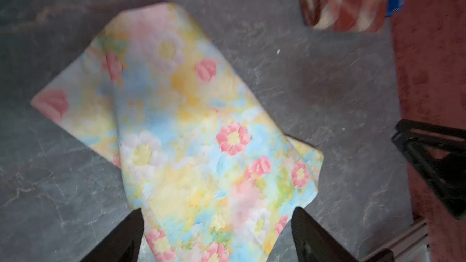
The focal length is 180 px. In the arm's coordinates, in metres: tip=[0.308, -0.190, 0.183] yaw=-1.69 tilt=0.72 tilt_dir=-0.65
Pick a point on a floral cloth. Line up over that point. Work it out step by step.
Floral cloth: pixel (185, 125)
Spot straight below the gripper: (171, 178)
Offset right in the image: about 0.015 m
Offset up in the image: about 0.060 m
Image right, in the arm's axes = (cos(yaw), sin(yaw)) = (cos(-1.69), sin(-1.69)) = (-0.119, -0.993)
Image up, in the arm's axes = (-sin(yaw), cos(yaw)) = (0.993, -0.119)
Move = offset right * image right + offset up * image up = 0.015 * (-0.119, -0.993) + 0.060 * (0.993, -0.119) = (0.058, -0.022) m
Target = tip + move = (0.308, -0.190) + (0.058, -0.022) = (0.366, -0.212) m
Length of the move = sqrt(0.058^2 + (-0.022)^2) = 0.062 m
Lined up before the move (within 0.02 m)? 0.062 >= 0.02, so no
